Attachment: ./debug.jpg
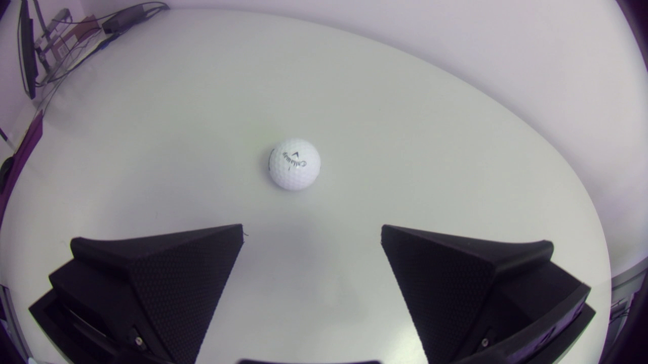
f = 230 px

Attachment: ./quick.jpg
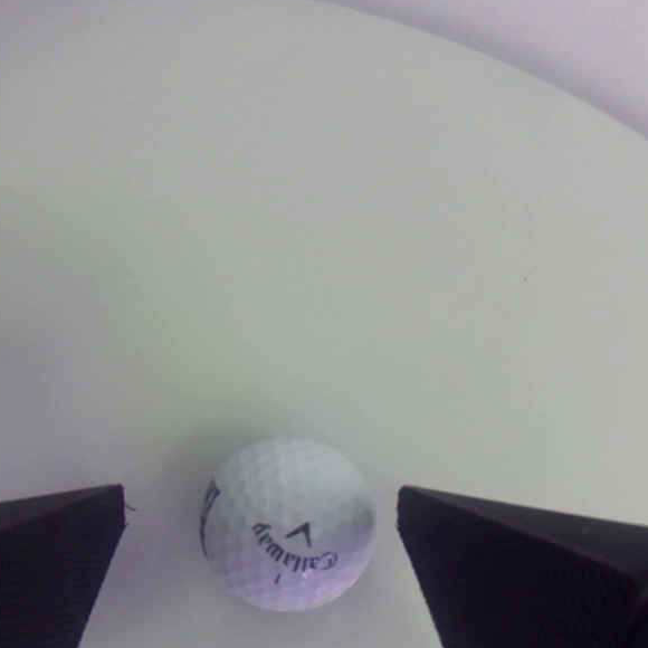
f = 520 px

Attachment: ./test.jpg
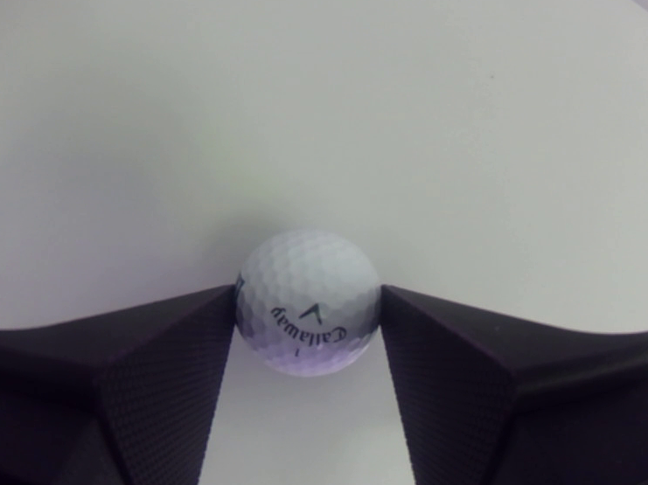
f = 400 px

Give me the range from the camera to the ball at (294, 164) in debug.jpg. 173 mm.
